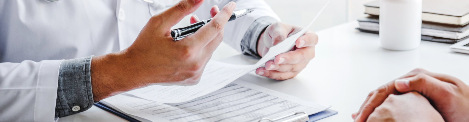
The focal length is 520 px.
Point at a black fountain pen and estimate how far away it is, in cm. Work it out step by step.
Position in the image: (199, 24)
Edges: (171, 35), (253, 9)
Size in pixels = sqrt((253 - 171)^2 + (35 - 9)^2) = 86 px
True size ≈ 13.0 cm
Distance from the camera = focal length * true size / size in pixels = 520 * 13.0 / 86 = 78.6 cm
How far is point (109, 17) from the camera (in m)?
1.038
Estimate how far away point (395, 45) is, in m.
1.175
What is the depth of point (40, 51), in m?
0.976
